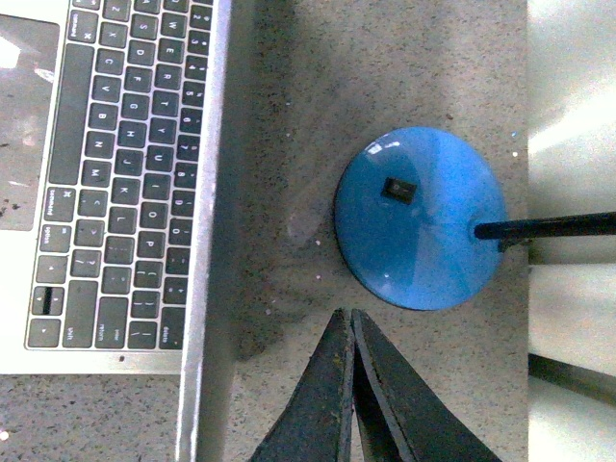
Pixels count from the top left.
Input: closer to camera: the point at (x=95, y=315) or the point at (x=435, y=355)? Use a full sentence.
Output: In this photo, of the point at (x=95, y=315) and the point at (x=435, y=355), the one closer to the camera is the point at (x=95, y=315).
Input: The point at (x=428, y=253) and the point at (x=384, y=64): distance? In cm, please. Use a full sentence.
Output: A string stretched from the point at (x=428, y=253) to the point at (x=384, y=64) would measure 15.8cm.
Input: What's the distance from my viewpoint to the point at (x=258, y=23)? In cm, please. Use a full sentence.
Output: By my estimate, the point at (x=258, y=23) is 29.0cm from the camera.
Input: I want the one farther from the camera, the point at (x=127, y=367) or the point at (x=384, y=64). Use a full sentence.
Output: In terms of distance to the camera, between the point at (x=127, y=367) and the point at (x=384, y=64) the larger belongs to the point at (x=384, y=64).
